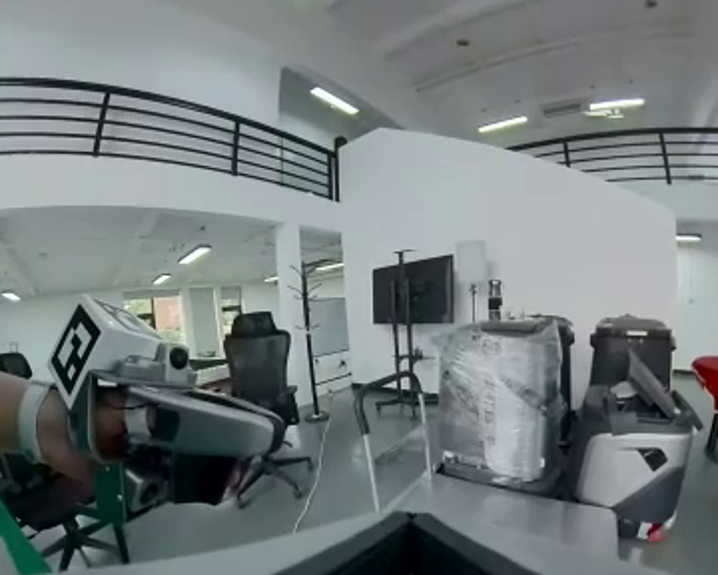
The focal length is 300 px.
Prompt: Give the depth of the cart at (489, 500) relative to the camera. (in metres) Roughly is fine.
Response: Approx. 1.15 m.

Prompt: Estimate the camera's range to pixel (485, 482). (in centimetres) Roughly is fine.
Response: Approx. 130 cm.

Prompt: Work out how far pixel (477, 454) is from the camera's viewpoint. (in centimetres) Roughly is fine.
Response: Approx. 138 cm.

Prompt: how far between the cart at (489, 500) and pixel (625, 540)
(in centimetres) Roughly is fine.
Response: Approx. 76 cm.

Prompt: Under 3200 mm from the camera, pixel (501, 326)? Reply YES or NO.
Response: YES.

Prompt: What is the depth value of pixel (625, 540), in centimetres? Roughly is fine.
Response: Approx. 76 cm.

